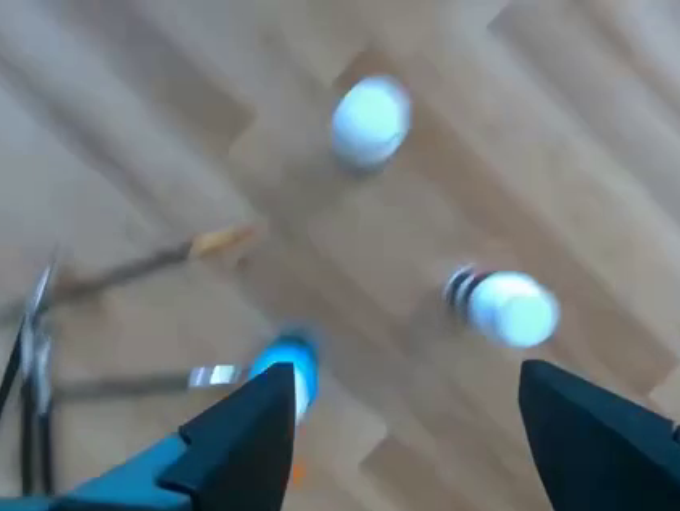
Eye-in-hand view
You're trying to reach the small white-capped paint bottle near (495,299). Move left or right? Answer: right
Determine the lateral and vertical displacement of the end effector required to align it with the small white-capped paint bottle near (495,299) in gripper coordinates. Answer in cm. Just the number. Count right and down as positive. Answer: (4.9, 3.5)
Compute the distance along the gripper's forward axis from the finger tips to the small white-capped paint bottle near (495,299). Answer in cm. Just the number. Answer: 13.3
